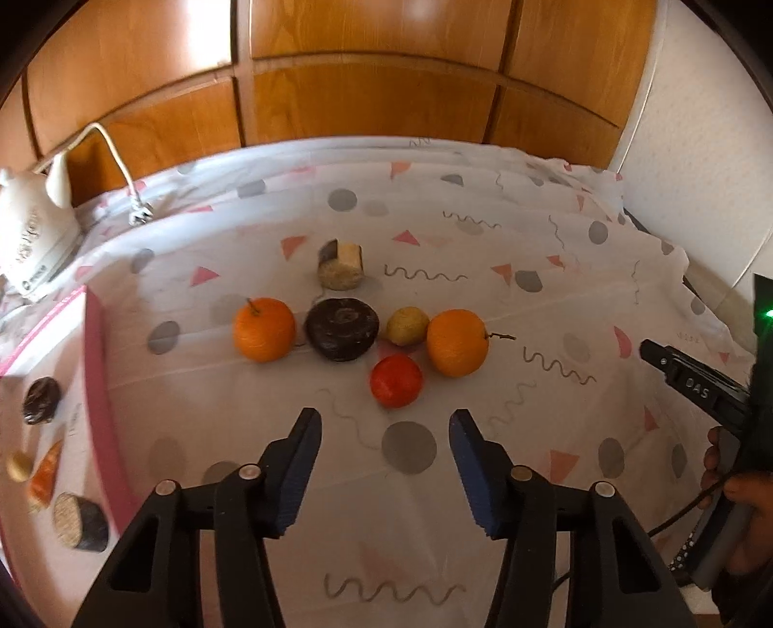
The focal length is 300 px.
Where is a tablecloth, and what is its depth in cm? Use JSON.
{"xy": [556, 232], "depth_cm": 29.1}
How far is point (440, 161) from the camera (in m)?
0.35
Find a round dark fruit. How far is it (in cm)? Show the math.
Pixel: (341, 329)
Edge pixels: (304, 330), (379, 330)
Size in the image = 379 − 304 = 75 px
True size ≈ 4.4 cm
Distance from the camera = focal length × true size ÷ size in the image = 300 × 4.4 ÷ 75 = 17.6 cm
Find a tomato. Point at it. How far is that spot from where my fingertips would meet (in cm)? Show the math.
Where the fingertips would meet: pixel (383, 413), depth ≈ 13.1 cm
Tomato: pixel (396, 380), depth ≈ 15.3 cm
Forward = object depth − fingertip depth = 15.3 − 13.1 = 2.2 cm
Right of the fingertips ≈ 0.7 cm
Down from the fingertips ≈ -1.1 cm
Straight-line distance = √(forward² + right² + down²) = √(2.2² + 0.7² + (-1.1)²) = 2.6 cm
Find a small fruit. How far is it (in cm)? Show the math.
Pixel: (407, 326)
Edge pixels: (399, 346), (414, 307)
Size in the image = √((414 − 399)² + (346 − 307)²) = 42 px
True size ≈ 2.6 cm
Distance from the camera = focal length × true size ÷ size in the image = 300 × 2.6 ÷ 42 = 18.6 cm
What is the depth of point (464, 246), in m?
0.27
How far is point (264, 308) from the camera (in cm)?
15.9
